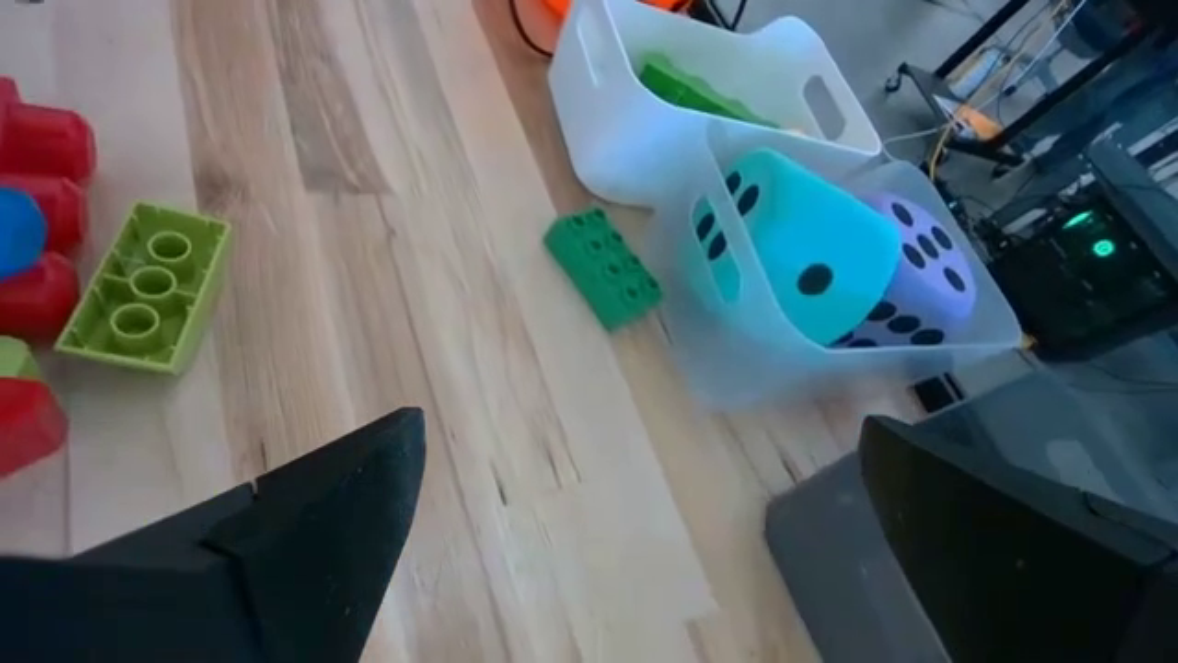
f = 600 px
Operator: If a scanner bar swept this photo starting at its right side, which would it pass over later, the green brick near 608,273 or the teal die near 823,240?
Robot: the green brick
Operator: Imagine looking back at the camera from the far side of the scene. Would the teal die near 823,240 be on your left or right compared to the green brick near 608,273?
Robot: left
